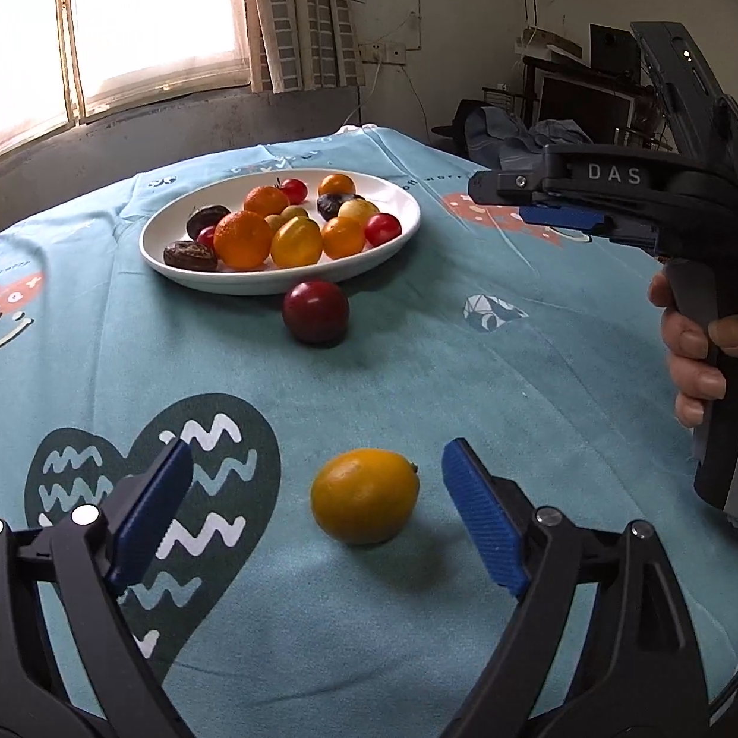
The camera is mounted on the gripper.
With x growing to the right, is centre_x minus the teal cloth @ (x=524, y=382)'s x greater than zero?
1: no
2: yes
=> 1
Were the white oval plate @ (x=256, y=281) exchanged with an item placed at the very middle of the picture, in which direction, left or right, would the white oval plate @ (x=256, y=281) be carried?
1: right
2: left
=> 1
